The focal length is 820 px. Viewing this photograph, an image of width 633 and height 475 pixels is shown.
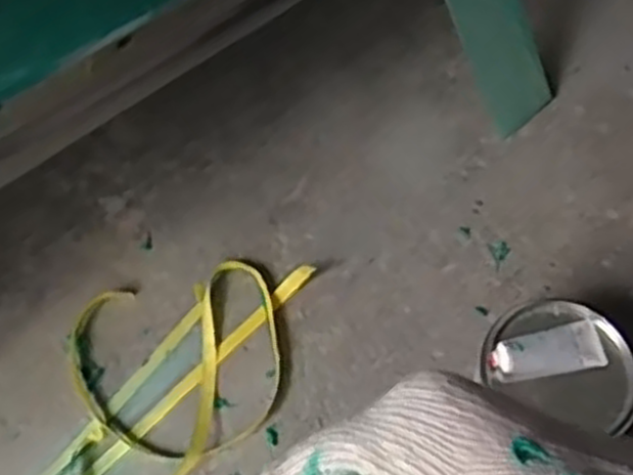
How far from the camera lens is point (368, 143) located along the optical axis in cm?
103.3

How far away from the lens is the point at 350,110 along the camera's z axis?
1.035 m

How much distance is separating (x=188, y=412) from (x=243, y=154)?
0.319m

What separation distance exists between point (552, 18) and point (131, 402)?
0.688m

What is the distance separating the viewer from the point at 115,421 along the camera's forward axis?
0.858m

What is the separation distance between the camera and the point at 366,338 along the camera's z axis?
86.7 centimetres

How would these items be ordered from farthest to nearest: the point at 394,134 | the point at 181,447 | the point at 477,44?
the point at 394,134 → the point at 477,44 → the point at 181,447

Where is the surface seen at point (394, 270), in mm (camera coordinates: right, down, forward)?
(87, 36, 905)

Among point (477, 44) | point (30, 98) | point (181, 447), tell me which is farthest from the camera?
point (477, 44)

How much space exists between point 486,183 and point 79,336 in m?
0.494

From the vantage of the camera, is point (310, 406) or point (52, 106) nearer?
point (52, 106)

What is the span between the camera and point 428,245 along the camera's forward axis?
92.9 cm

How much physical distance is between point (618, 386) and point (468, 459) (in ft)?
2.015

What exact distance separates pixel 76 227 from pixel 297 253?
0.267 metres

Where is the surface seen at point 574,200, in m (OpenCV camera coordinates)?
(0.307, -0.045, 0.957)

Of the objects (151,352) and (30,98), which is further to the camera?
(151,352)

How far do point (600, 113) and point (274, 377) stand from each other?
516 mm

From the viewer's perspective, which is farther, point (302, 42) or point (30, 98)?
point (302, 42)

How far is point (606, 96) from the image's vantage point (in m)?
0.999

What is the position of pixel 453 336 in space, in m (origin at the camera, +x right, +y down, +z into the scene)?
(0.147, 0.105, 0.874)

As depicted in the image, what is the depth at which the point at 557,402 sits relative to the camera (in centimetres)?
75.5

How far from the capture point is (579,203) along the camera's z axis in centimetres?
95.3

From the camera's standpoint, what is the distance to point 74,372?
0.883 metres
